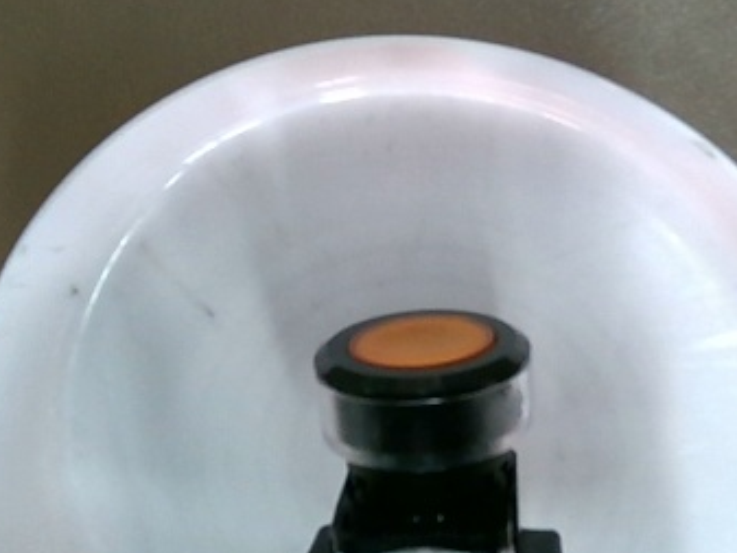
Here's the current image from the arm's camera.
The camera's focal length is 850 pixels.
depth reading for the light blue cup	light blue cup not visible
real distance the flat orange cap at <423, 344> to the point at <473, 20>	69 mm
